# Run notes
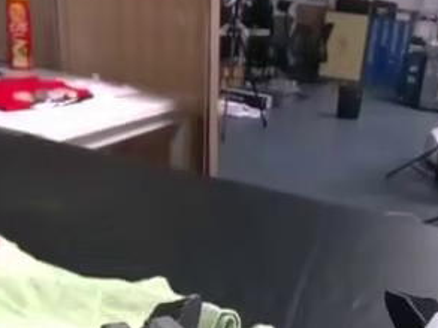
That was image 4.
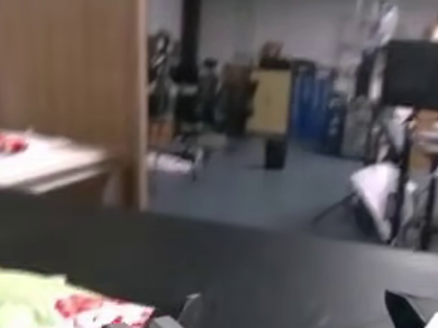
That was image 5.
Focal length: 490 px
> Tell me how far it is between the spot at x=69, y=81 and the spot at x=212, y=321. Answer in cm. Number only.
108.2
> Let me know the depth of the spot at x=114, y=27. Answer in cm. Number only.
127.7
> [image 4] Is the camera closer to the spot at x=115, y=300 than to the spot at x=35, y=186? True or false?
true
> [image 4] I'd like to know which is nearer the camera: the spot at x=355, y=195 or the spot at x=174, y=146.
spot at x=174, y=146
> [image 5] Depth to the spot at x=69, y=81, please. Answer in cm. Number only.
134.8
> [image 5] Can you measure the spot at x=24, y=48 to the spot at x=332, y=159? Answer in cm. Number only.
326.1
